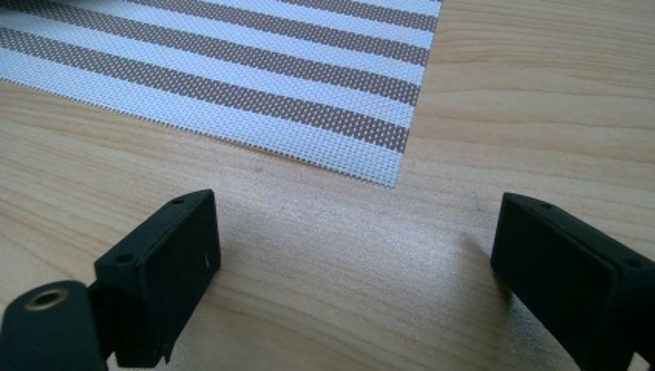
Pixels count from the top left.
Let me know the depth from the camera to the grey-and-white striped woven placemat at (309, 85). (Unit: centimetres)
13.4 centimetres
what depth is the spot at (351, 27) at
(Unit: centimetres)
15.1 centimetres
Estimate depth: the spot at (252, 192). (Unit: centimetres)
11.1 centimetres
